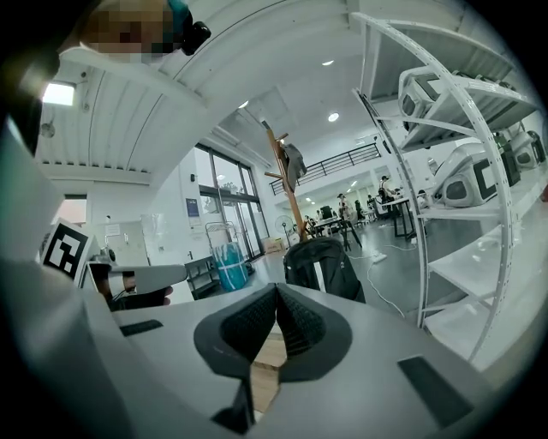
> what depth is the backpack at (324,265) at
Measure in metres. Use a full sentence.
Relative to the camera, the backpack at (324,265) sits at a depth of 0.48m.
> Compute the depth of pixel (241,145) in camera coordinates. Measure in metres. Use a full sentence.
The distance between the lens and pixel (241,145) is 4.74m.
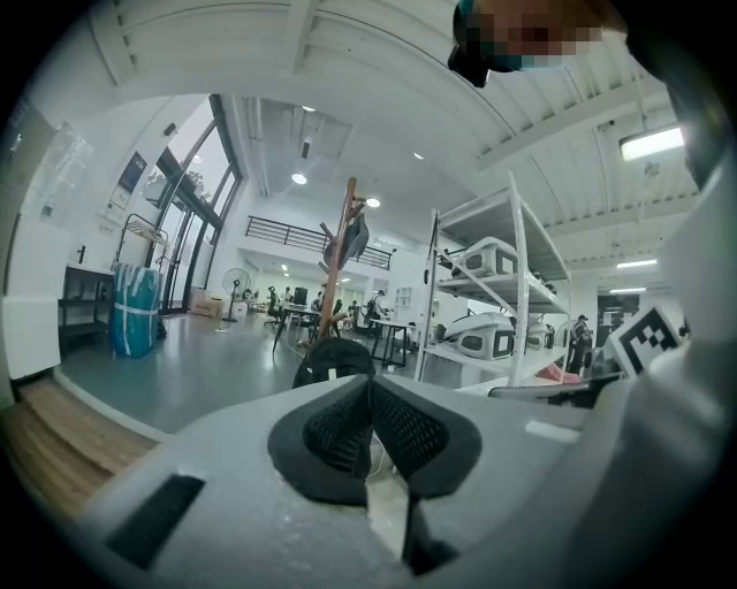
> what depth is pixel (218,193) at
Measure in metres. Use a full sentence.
Relative to the camera, pixel (218,193) sits at a depth of 3.35m.
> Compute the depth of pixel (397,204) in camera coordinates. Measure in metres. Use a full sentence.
The distance between the lens and pixel (397,204) is 5.64m.
